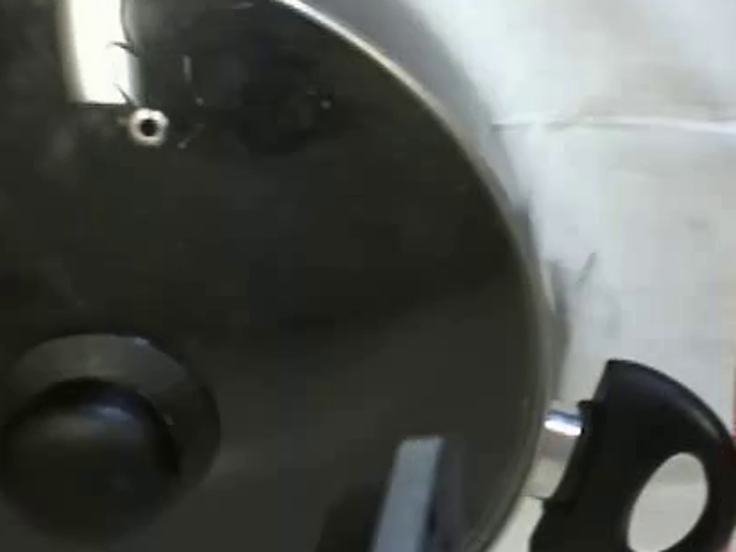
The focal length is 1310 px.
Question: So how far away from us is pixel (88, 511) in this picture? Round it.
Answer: 35 cm

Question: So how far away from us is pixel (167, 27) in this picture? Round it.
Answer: 33 cm

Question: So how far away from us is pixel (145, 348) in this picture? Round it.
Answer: 35 cm

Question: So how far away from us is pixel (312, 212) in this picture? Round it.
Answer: 35 cm

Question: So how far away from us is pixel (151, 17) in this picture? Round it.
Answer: 33 cm

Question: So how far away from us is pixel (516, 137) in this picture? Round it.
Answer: 46 cm

